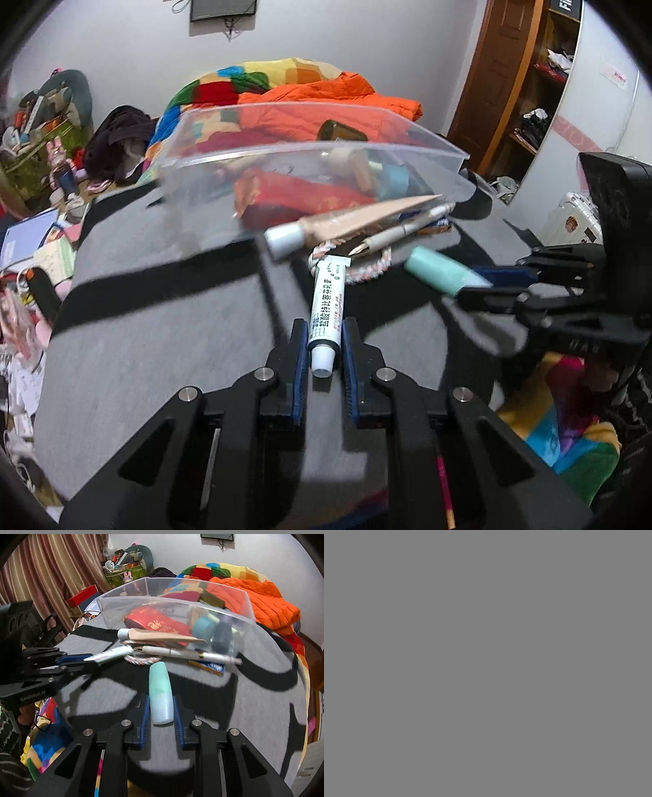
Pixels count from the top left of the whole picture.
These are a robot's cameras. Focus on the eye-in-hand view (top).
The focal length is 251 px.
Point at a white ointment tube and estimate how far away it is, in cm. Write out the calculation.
Pixel: (326, 310)
Edges: (311, 314), (343, 318)
Size in pixels = √((343 - 311)² + (318 - 314)²) = 32 px
Physical size ≈ 1.6 cm
Depth = focal length × physical size / size in pixels = 251 × 1.6 / 32 = 12.6 cm
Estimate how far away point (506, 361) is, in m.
0.128
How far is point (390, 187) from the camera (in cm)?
19.7
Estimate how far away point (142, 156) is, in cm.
64.7
